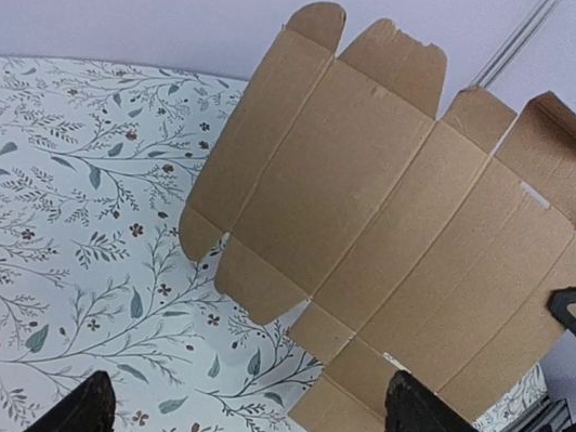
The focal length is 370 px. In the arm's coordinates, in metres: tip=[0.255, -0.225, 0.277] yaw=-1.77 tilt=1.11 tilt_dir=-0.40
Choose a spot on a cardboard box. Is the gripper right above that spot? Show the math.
Cardboard box: at (430, 243)
Going straight down, the gripper lands at: (142, 422)
Error right in the picture ~ 0.158 m
Error up in the picture ~ 0.111 m
Picture right, in the arm's axes = (cos(yaw), sin(yaw)) = (cos(-1.77), sin(-1.77)) = (-0.198, -0.980)
Picture up, in the arm's axes = (-sin(yaw), cos(yaw)) = (0.980, -0.198)
Move = error right * picture right + error up * picture up = 0.158 * (-0.198, -0.980) + 0.111 * (0.980, -0.198) = (0.077, -0.177) m
Target = tip + move = (0.255, -0.225) + (0.077, -0.177) = (0.332, -0.402) m
Length of the move = sqrt(0.077**2 + (-0.177)**2) = 0.193 m
Lined up (within 0.02 m)? 0.193 >= 0.02, so no
